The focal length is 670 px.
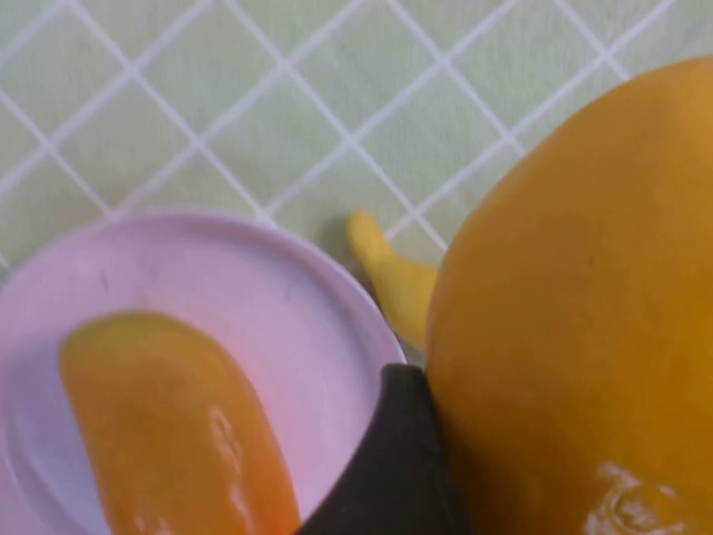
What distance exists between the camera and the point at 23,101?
0.920 ft

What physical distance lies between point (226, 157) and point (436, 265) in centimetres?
9.7

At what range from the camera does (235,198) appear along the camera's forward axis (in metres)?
0.278

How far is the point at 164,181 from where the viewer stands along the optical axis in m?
0.279

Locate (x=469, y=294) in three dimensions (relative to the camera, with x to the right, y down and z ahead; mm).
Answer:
(16, 2, 92)

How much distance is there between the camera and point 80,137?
280mm

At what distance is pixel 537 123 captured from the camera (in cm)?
26.6

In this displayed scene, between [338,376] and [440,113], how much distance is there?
11.4cm

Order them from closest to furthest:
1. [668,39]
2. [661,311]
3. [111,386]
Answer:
1. [661,311]
2. [111,386]
3. [668,39]

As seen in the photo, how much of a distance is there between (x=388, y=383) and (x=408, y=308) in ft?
0.473

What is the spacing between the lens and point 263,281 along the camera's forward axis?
27.6 cm

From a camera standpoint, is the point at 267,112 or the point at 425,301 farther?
the point at 267,112

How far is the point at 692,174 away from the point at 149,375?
195mm

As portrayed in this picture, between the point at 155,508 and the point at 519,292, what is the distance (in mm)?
179

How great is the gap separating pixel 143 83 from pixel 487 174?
0.144m

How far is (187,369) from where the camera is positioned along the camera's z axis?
0.798 ft

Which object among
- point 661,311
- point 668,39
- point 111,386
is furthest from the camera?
point 668,39

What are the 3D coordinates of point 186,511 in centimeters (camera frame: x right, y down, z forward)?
(-5.5, 7.8, 22.7)

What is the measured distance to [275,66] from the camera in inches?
10.70

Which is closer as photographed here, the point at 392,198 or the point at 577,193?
the point at 577,193

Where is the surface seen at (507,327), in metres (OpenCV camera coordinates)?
(0.020, 0.006, 0.085)

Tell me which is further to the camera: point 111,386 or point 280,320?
point 280,320

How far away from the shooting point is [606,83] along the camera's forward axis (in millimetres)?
263
